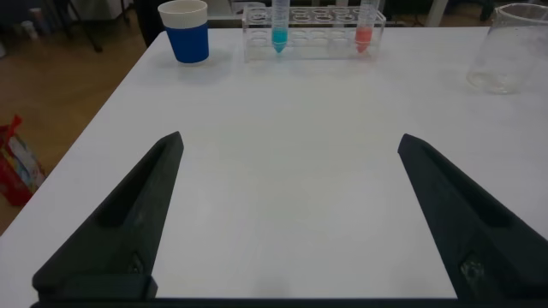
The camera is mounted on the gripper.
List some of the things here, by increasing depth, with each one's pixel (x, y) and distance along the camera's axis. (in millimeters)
- clear glass beaker: [517, 37], 362 mm
- blue and white cup: [185, 21], 423 mm
- plastic centrifuge tube: [367, 13], 451 mm
- plastic centrifuge tube: [279, 38], 475 mm
- clear plastic tube rack: [314, 32], 580 mm
- red snack bag: [21, 174], 1049 mm

